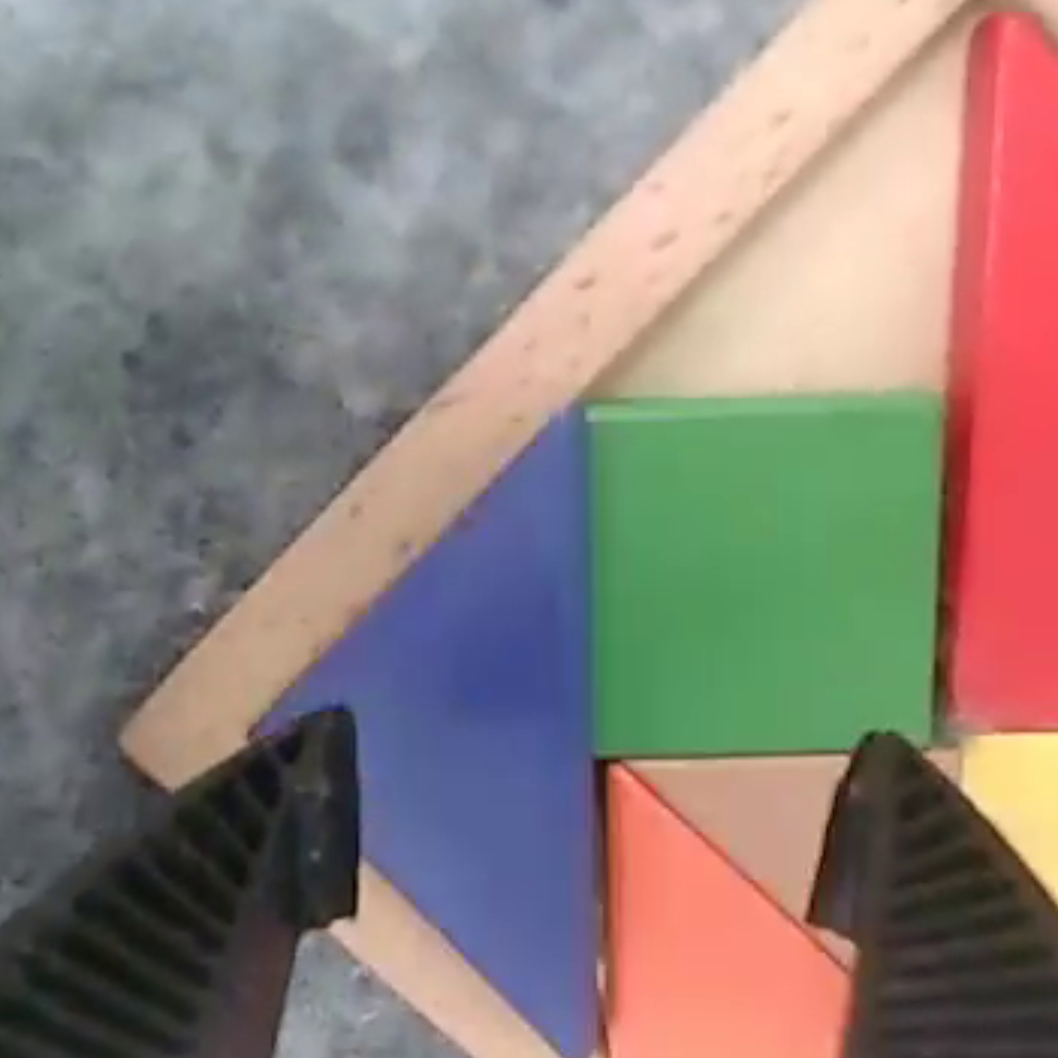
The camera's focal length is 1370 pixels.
**Give your best guess for how wide the green square is.**
around 0.034 metres

**What distance is the orange triangle near (709,1011) from the camera at?**
around 0.145 metres

**If you measured straight from the green square near (764,571) to the tray near (682,242) with a ruler, what would you get?**
around 0.033 metres

**What's the distance between the blue triangle near (483,727) and the orange triangle near (709,1011)?**
around 0.040 metres

